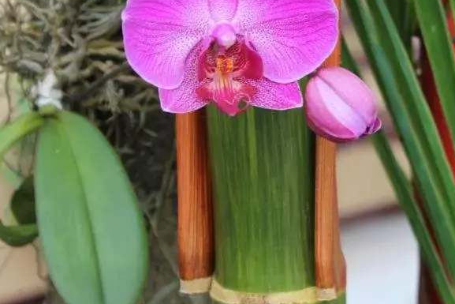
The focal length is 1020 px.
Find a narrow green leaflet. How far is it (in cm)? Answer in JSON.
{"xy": [410, 125], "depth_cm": 55.2}
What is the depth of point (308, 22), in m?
0.409
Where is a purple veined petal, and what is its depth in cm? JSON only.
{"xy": [166, 23], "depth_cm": 40.6}
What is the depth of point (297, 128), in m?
0.437
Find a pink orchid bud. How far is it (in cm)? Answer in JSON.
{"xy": [341, 106], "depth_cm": 40.5}
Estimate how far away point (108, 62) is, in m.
0.564
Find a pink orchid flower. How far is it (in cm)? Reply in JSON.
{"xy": [229, 29], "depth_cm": 40.4}
